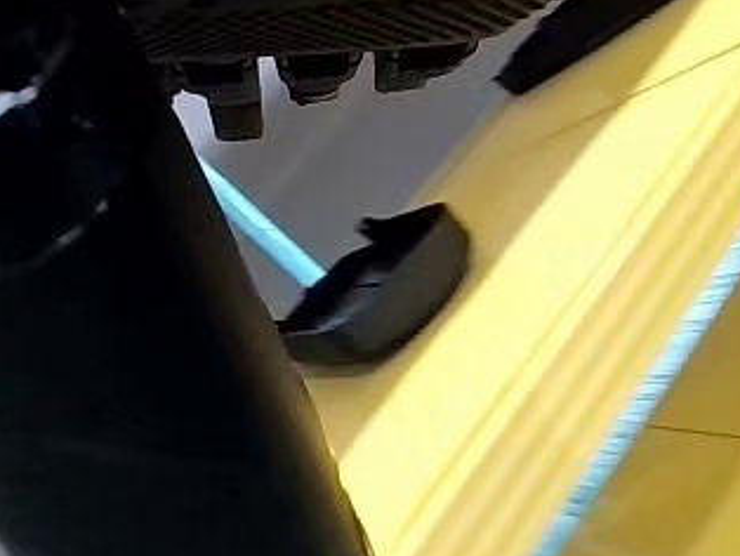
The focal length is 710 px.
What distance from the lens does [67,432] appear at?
2.35 inches

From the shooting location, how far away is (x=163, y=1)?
59mm

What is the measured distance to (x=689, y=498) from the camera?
0.735 meters

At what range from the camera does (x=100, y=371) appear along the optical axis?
0.058m

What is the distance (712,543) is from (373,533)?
0.490m

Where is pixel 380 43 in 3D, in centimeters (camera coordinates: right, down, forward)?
(0.1, -2.5, 7.6)

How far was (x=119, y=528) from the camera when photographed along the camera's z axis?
0.213 feet

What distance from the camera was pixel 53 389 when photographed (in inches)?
2.28

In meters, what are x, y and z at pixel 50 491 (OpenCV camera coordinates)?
(-0.029, 0.020, 0.062)

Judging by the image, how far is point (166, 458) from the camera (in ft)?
0.207

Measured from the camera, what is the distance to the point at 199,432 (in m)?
0.064

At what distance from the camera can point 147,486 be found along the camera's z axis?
0.064m

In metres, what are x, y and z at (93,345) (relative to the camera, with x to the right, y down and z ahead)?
(-0.023, 0.006, 0.058)
